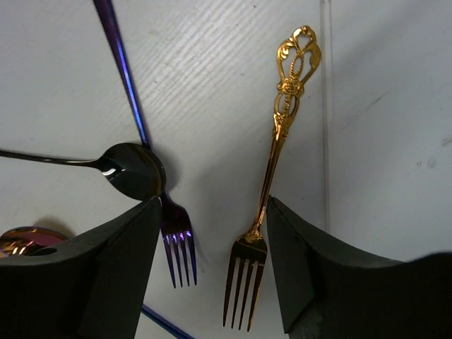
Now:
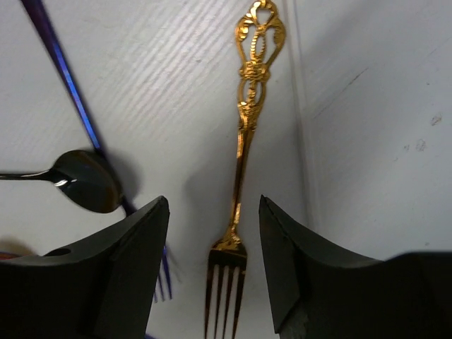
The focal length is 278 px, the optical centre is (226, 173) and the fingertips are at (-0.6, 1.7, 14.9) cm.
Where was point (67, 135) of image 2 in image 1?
[119, 129]
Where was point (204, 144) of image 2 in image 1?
[239, 146]
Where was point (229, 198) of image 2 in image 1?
[256, 196]
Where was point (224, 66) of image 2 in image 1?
[264, 80]
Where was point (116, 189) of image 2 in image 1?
[161, 180]
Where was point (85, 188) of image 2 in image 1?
[130, 178]
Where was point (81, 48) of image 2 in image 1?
[142, 55]
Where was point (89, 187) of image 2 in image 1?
[136, 177]
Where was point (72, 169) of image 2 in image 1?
[121, 160]
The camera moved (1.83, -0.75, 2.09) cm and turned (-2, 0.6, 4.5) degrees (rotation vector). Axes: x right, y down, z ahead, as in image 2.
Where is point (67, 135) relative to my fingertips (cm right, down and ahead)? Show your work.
In image 1: (119, 129)
Lens distortion: small
Without the rotation = (119, 129) rotated by (2, -0.6, -4.5) degrees = (111, 128)
Disparity in x = 111 − 67 = 44 px
Pixels from centre = 111 − 226 = -115 px
Depth = (focal length × move right − pixels from centre × move ahead) / disparity = (278 × 1.83 − (-115) × 2.09) / 44 = (508.74 − (-240.35)) / 44 = 749.09 / 44 = 17.0 cm
Right of the camera = (x − centre x) × depth / focal length = (67 − 226) × 17.0 / 278 = -9.7 cm
Down from the camera = (y − centre y) × depth / focal length = (135 − 173) × 17.0 / 278 = -2.3 cm
Offset = (right, down, depth) − fingertips = (-9.7, -2.3, 17.0) − (-0.6, 1.7, 14.9) = (-9.1, -4.0, 2.1) cm
Between the fingers? no
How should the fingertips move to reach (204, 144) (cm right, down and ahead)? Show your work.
In image 1: (239, 146)
Lens distortion: small
Without the rotation = (239, 146) rotated by (2, -0.6, -4.5) degrees = (234, 135)
Disparity in x = 234 − 204 = 30 px
Pixels from centre = 234 − 226 = 8 px
Depth = (focal length × move right − pixels from centre × move ahead) / disparity = (278 × 1.83 − 8 × 2.09) / 30 = (508.74 − 16.72) / 30 = 492.02 / 30 = 16.4 cm
Right of the camera = (x − centre x) × depth / focal length = (204 − 226) × 16.4 / 278 = -1.3 cm
Down from the camera = (y − centre y) × depth / focal length = (144 − 173) × 16.4 / 278 = -1.7 cm
Offset = (right, down, depth) − fingertips = (-1.3, -1.7, 16.4) − (-0.6, 1.7, 14.9) = (-0.7, -3.4, 1.5) cm
Between the fingers? no
